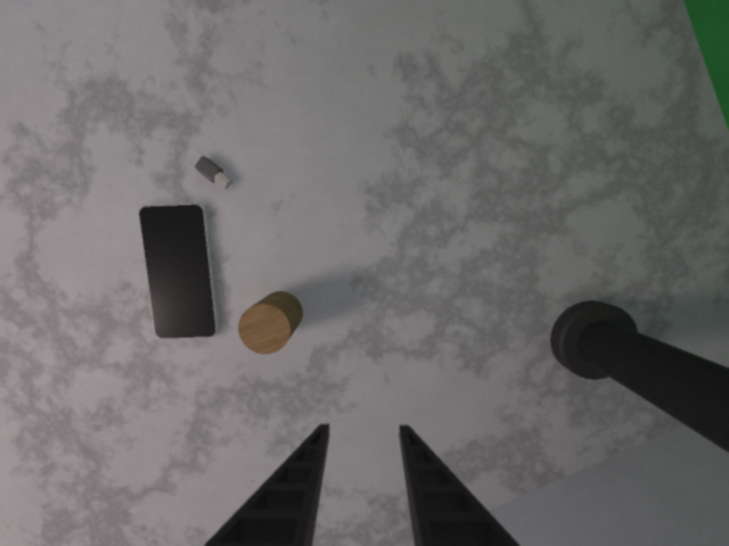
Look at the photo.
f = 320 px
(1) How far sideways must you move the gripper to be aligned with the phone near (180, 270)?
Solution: 210 millimeters to the left
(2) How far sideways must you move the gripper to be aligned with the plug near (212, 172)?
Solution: 165 millimeters to the left
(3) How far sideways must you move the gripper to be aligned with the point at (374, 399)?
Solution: 10 millimeters to the right
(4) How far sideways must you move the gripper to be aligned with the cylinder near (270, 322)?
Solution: 93 millimeters to the left
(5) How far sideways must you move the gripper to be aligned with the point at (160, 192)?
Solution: 231 millimeters to the left
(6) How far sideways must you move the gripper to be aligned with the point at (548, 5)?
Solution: 189 millimeters to the right
